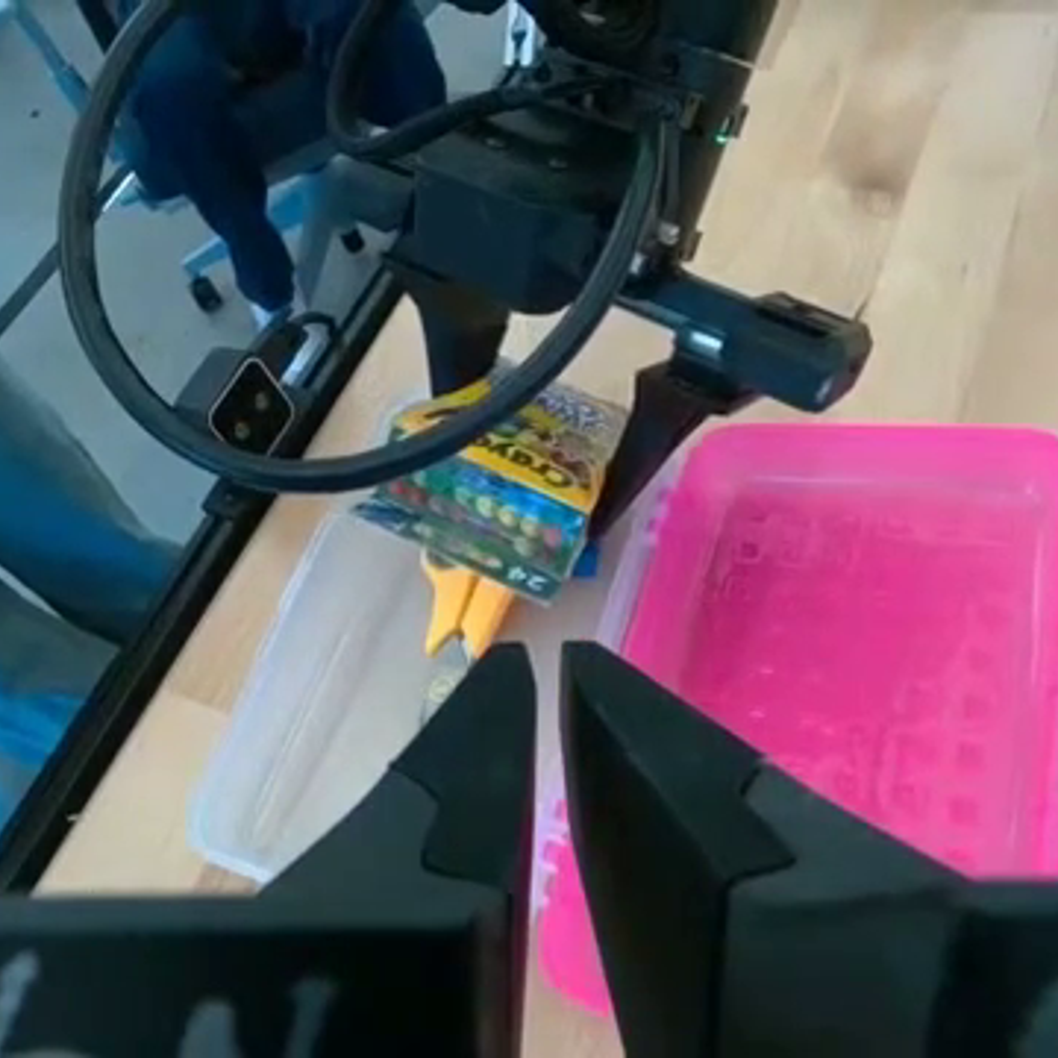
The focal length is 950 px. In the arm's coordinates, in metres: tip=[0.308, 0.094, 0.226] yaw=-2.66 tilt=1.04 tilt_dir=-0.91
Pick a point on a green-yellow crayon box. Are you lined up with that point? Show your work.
Green-yellow crayon box: at (498, 509)
Spot straight below the gripper: (717, 1032)
Error right in the picture ≈ -0.040 m
Error up in the picture ≈ 0.136 m
Picture right, in the arm's axes = (cos(yaw), sin(yaw)) = (cos(-2.66), sin(-2.66)) = (-0.886, -0.463)
Picture up, in the arm's axes = (-sin(yaw), cos(yaw)) = (0.463, -0.886)
Move = error right × picture right + error up × picture up = -0.040 × (-0.886, -0.463) + 0.136 × (0.463, -0.886) = (0.098, -0.102) m
New position = tip + move = (0.308, 0.094) + (0.098, -0.102) = (0.406, -0.008) m
Length of the move = √(0.098² + (-0.102)²) = 0.141 m
Lined up (within 0.02 m)? 0.141 ≥ 0.02, so no
